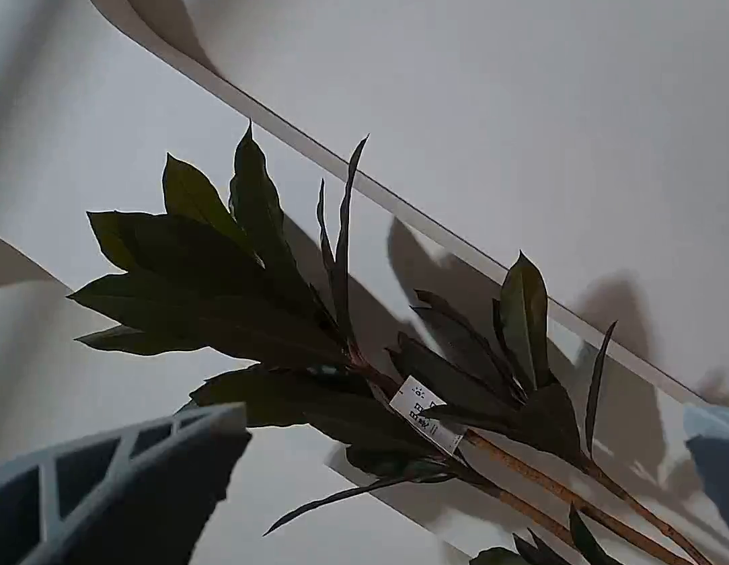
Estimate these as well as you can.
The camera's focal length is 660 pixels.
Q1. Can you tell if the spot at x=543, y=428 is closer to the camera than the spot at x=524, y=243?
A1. yes

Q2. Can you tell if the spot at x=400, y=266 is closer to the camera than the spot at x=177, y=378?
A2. yes

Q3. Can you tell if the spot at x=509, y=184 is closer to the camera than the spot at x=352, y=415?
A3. no

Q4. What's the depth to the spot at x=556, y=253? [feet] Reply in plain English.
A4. The spot at x=556, y=253 has a depth from the camera of 4.4 feet.

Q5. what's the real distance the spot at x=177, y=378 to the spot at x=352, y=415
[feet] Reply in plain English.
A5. The spot at x=177, y=378 and the spot at x=352, y=415 sit about 2.3 feet from each other.

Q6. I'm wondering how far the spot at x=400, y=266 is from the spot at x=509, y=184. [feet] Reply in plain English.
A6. The estimated distance from the spot at x=400, y=266 to the spot at x=509, y=184 is 1.0 feet.

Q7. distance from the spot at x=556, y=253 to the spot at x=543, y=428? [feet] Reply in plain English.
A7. The 3D distance between the spot at x=556, y=253 and the spot at x=543, y=428 comes to 1.5 feet.

